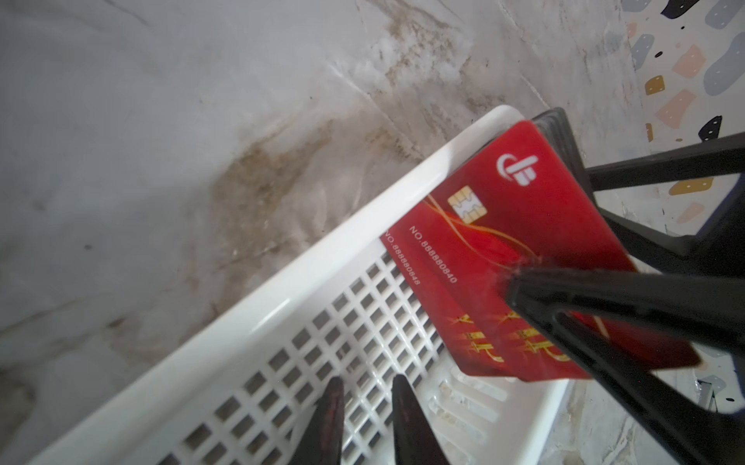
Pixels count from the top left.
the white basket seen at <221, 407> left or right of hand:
Left
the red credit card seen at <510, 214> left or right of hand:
Right
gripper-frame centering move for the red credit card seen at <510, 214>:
Right: 41 mm and up: 61 mm
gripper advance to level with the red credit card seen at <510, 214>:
9 mm
